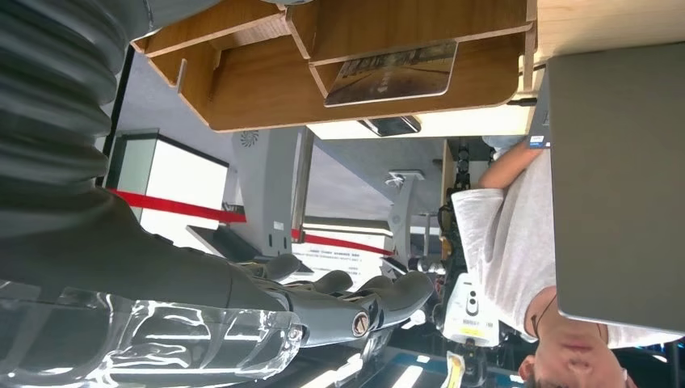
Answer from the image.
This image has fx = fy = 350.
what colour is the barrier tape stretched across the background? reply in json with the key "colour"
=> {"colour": "red"}
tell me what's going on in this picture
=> the view is upside down, with a dark robot hand reaching in from the left near a table that has a wooden organiser on it. a person in a light t-shirt is on the right, partly hidden behind a big flat grey panel. the background looks like an indoor workspace with bright lights and some equipment.
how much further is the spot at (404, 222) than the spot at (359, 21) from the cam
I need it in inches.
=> roughly 133.0 in
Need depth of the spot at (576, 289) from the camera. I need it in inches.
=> roughly 8.8 in
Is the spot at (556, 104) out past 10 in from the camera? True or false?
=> true
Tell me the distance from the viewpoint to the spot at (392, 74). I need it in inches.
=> roughly 5.8 in
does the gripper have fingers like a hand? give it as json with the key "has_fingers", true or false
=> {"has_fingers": true}
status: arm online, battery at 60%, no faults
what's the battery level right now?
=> the battery is at 60%.
